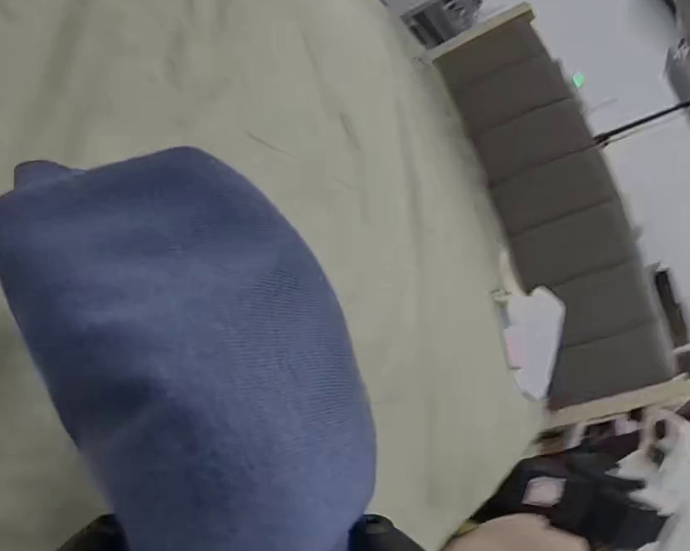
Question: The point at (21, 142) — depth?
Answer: 175 millimeters.

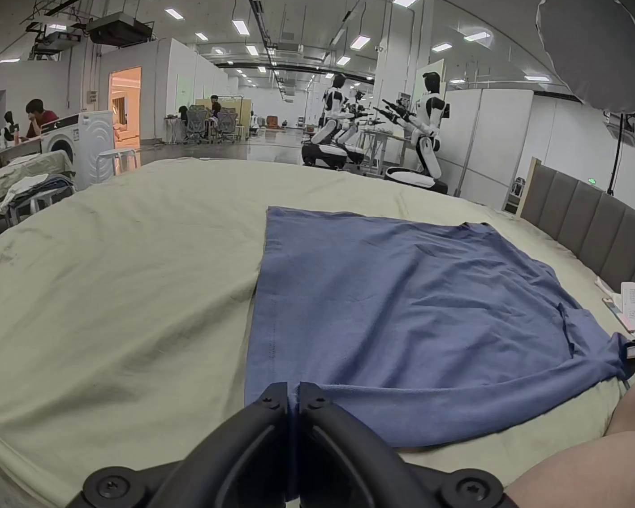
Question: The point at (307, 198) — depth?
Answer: 602 millimeters.

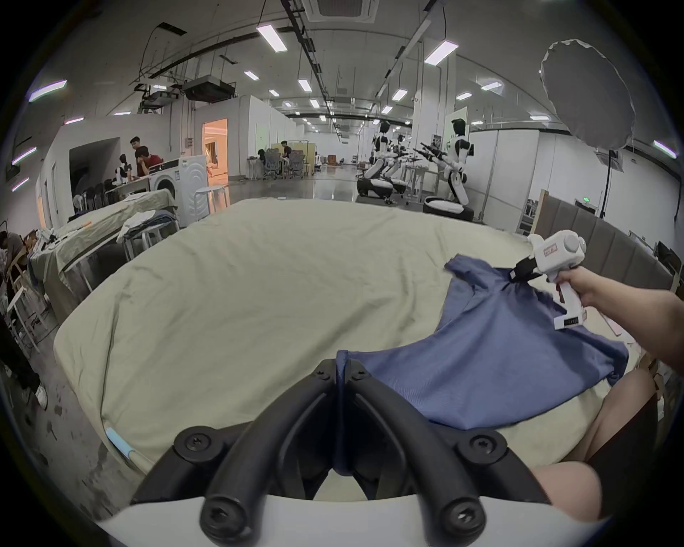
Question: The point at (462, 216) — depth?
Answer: 2381 millimeters.

